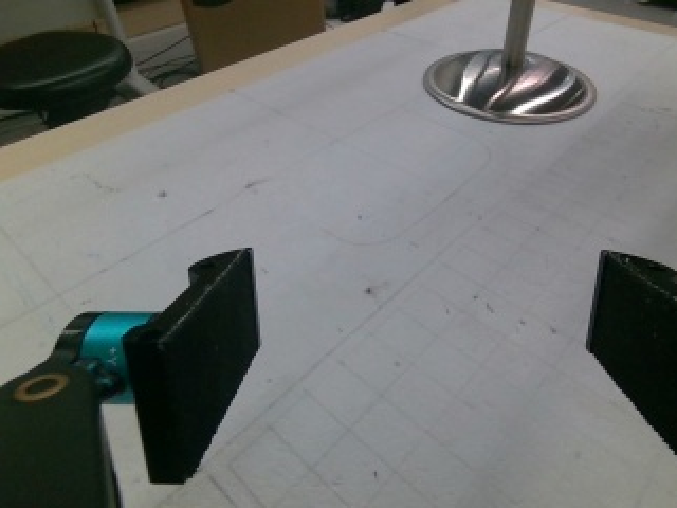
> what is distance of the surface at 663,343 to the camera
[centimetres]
7.4 cm
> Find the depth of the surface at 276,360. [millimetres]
202 mm
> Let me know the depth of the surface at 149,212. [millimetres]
286 mm
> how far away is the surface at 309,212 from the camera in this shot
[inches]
11.0 in
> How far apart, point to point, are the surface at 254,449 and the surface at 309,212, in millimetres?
145 mm
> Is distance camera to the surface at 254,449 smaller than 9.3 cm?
nope
